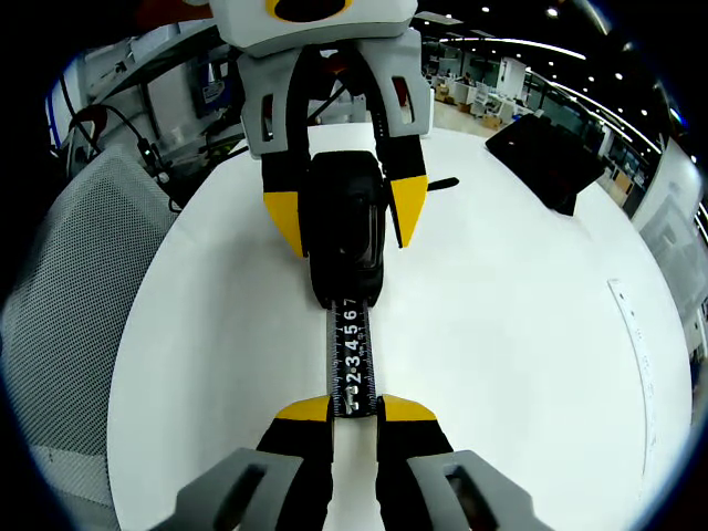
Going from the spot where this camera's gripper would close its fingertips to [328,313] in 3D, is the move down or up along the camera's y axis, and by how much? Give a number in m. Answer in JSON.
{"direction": "up", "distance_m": 0.038}

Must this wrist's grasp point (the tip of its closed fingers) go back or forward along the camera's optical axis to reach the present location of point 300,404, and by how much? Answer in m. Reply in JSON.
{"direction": "back", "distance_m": 0.036}

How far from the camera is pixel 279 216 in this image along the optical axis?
13.5 centimetres

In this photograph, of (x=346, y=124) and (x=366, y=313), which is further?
(x=346, y=124)

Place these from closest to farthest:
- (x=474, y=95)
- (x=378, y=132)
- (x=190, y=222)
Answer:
1. (x=378, y=132)
2. (x=190, y=222)
3. (x=474, y=95)

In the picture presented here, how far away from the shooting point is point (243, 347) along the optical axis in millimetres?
146

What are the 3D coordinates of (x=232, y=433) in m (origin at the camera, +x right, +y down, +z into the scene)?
(-0.079, 0.098, 0.110)

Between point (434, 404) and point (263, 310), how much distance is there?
13.4 cm

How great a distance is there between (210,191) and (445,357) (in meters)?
0.358

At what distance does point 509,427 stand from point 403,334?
103 millimetres

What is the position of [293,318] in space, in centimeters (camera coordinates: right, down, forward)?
(-4.5, 2.8, 16.1)

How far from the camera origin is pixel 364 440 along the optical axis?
0.371 feet

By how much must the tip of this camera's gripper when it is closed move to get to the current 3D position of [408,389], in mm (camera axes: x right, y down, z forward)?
(28, 6, 4)

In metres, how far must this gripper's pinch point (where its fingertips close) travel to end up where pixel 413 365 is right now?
0.035

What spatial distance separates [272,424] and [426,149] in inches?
15.24

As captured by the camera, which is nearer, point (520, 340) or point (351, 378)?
point (351, 378)

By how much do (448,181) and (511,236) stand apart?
10.6 cm

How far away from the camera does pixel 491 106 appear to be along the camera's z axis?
8.960 ft

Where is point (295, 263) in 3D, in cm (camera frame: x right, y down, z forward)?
(-5.1, -1.3, 19.2)

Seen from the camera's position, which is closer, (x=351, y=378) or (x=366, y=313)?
(x=351, y=378)

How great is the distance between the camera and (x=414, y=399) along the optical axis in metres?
0.126

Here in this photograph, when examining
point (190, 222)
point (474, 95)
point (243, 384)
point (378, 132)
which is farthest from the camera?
point (474, 95)

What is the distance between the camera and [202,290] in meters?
0.174

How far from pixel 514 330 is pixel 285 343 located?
0.170 meters

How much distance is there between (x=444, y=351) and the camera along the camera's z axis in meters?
0.143

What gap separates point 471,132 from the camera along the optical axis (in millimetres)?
2479

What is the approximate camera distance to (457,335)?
14.9 centimetres
